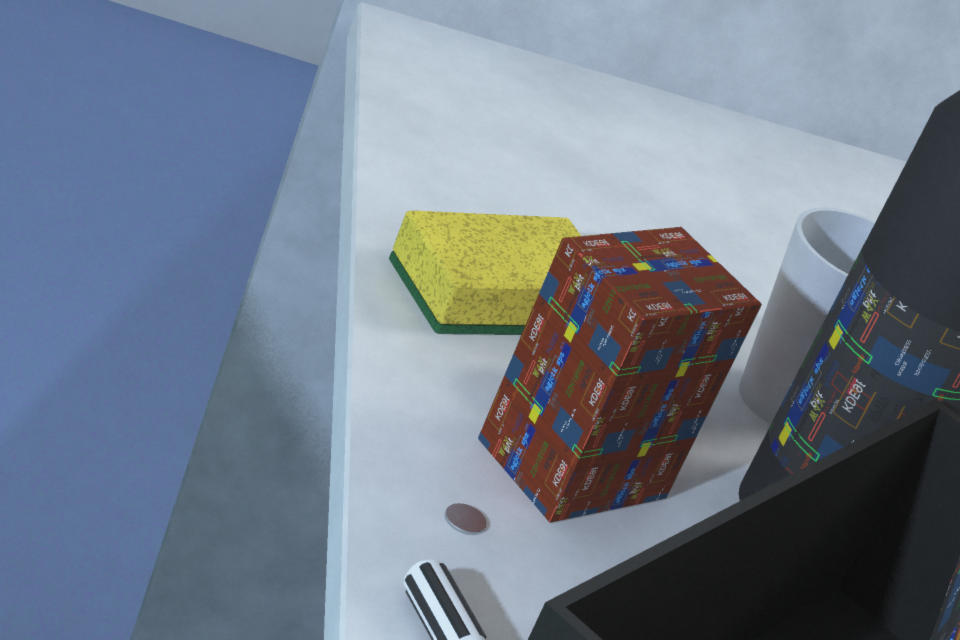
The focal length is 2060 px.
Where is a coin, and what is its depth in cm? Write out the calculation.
Position in the image: (465, 519)
Opposite edges: (446, 509), (484, 528)
Apparent size = sqrt((484 - 446)^2 + (528 - 509)^2) = 42 px
Actual size: about 2.0 cm
Depth = focal length * actual size / apparent size = 2060 * 2.0 / 42 = 98.1 cm
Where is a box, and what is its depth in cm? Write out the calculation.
Position in the image: (616, 370)
Opposite edges: (542, 514), (683, 229)
Apparent size = sqrt((683 - 542)^2 + (514 - 229)^2) = 318 px
Actual size: about 15.6 cm
Depth = focal length * actual size / apparent size = 2060 * 15.6 / 318 = 101.1 cm
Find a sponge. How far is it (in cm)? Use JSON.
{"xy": [476, 267], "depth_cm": 110.9}
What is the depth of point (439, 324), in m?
1.104
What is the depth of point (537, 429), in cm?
100.2
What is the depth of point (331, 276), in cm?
153.8
